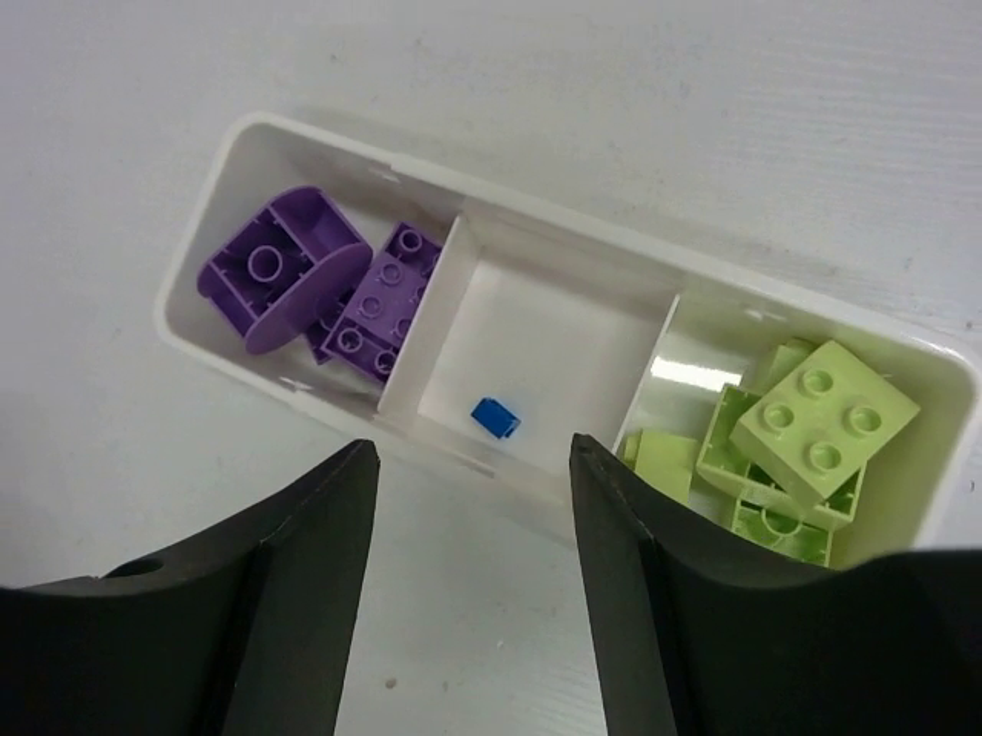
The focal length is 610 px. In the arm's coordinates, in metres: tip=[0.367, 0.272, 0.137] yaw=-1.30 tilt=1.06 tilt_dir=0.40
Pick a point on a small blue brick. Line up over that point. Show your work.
Small blue brick: pixel (488, 413)
Where the gripper would land: (544, 460)
Error right in the image ≈ -0.019 m
Error up in the image ≈ 0.019 m
Image right, in the arm's axes = (cos(yaw), sin(yaw)) = (cos(-1.30), sin(-1.30)) = (0.267, -0.964)
Image up, in the arm's axes = (-sin(yaw), cos(yaw)) = (0.964, 0.267)
Move = error right · image right + error up · image up = -0.019 · (0.267, -0.964) + 0.019 · (0.964, 0.267) = (0.013, 0.023) m
Goal = tip + move = (0.367, 0.272) + (0.013, 0.023) = (0.380, 0.295) m
Length of the move = √(0.013² + 0.023²) = 0.026 m
Lined up to begin with (within 0.02 m)? 0.026 ≥ 0.02, so no
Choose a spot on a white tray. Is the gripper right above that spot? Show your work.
White tray: pixel (605, 330)
Where the gripper would land: (544, 460)
Error right in the image ≈ 0.028 m
Error up in the image ≈ 0.052 m
Image right, in the arm's axes = (cos(yaw), sin(yaw)) = (cos(-1.30), sin(-1.30)) = (0.267, -0.964)
Image up, in the arm's axes = (-sin(yaw), cos(yaw)) = (0.964, 0.267)
Move = error right · image right + error up · image up = 0.028 · (0.267, -0.964) + 0.052 · (0.964, 0.267) = (0.058, -0.013) m
Goal = tip + move = (0.367, 0.272) + (0.058, -0.013) = (0.425, 0.259) m
Length of the move = √(0.058² + (-0.013)²) = 0.059 m
Lined up (within 0.02 m)? 0.059 ≥ 0.02, so no
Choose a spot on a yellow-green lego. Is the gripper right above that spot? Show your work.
Yellow-green lego: pixel (813, 430)
Where the gripper would land: (544, 460)
Error right in the image ≈ 0.089 m
Error up in the image ≈ 0.005 m
Image right, in the arm's axes = (cos(yaw), sin(yaw)) = (cos(-1.30), sin(-1.30)) = (0.267, -0.964)
Image up, in the arm's axes = (-sin(yaw), cos(yaw)) = (0.964, 0.267)
Move = error right · image right + error up · image up = 0.089 · (0.267, -0.964) + 0.005 · (0.964, 0.267) = (0.029, -0.084) m
Goal = tip + move = (0.367, 0.272) + (0.029, -0.084) = (0.396, 0.188) m
Length of the move = √(0.029² + (-0.084)²) = 0.089 m
Lined up (within 0.02 m)? 0.089 ≥ 0.02, so no
